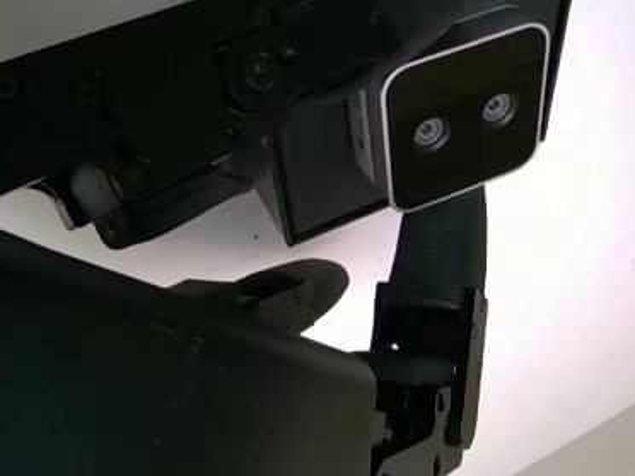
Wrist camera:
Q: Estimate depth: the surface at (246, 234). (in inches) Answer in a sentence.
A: The distance between the lens and the surface at (246, 234) is 9.0 inches.
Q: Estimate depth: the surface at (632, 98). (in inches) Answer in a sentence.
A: The distance between the lens and the surface at (632, 98) is 10.5 inches.
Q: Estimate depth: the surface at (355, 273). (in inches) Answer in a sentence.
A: The distance between the lens and the surface at (355, 273) is 10.7 inches.
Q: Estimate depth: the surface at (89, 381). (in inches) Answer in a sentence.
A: The distance between the lens and the surface at (89, 381) is 2.4 inches.
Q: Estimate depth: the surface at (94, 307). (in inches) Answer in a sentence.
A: The distance between the lens and the surface at (94, 307) is 2.4 inches.
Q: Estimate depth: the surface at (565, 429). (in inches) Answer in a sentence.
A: The distance between the lens and the surface at (565, 429) is 23.0 inches.
